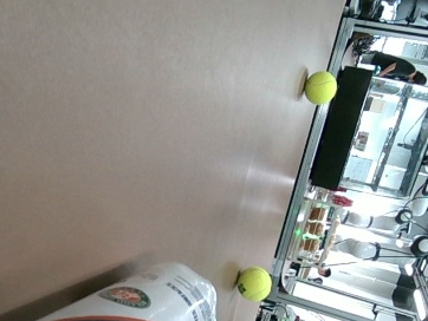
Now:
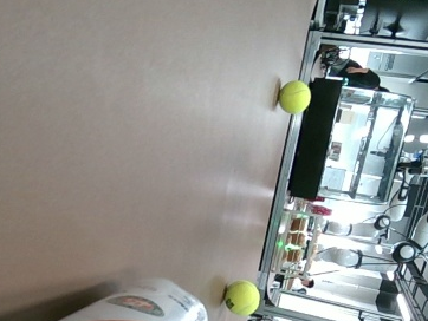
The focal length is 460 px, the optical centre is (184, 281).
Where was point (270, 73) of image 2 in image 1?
[297, 63]
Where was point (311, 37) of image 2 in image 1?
[344, 24]
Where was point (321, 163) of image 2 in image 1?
[344, 154]
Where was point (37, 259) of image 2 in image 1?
[67, 239]
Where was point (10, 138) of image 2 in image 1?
[52, 134]
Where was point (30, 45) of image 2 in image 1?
[73, 53]
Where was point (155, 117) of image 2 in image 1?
[180, 111]
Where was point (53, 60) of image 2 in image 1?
[92, 65]
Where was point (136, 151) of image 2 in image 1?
[160, 143]
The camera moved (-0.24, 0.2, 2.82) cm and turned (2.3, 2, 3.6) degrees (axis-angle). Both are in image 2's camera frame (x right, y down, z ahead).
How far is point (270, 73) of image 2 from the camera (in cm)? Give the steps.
Match in image 1: (297, 63)
Lens distortion: small
Corrected for the turn = (297, 63) rotated by (-2.3, -2, -3.6) degrees = (265, 81)
Parallax in y = 81 - 73 = 8 px, too small to triangulate
Estimated depth ~ 80.1 cm
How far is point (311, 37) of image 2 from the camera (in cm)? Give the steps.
Match in image 1: (344, 24)
Lens distortion: small
Corrected for the turn = (344, 24) rotated by (-2.3, -2, -3.6) degrees = (308, 42)
Parallax in y = 42 - 37 = 5 px, too small to triangulate
Estimated depth ~ 178.9 cm
